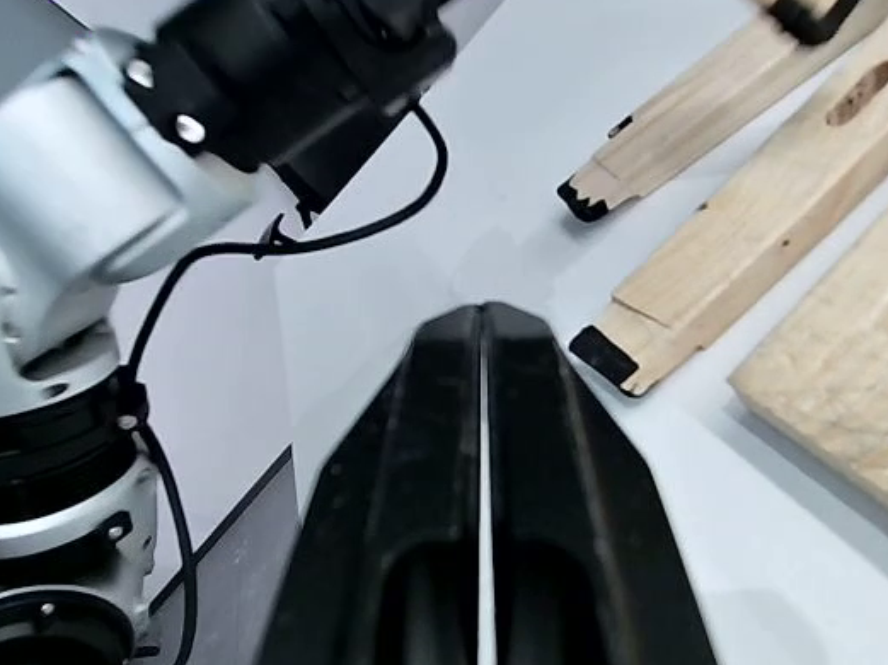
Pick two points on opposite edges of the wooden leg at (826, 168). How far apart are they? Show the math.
Physical size ≈ 3.8 cm
Endpoints: (784, 126), (858, 200)
Size in the image = √((858 - 784)² + (200 - 126)²) = 105 px
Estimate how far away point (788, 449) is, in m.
0.146
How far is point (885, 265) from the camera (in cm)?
13.6
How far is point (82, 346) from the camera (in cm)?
18.2
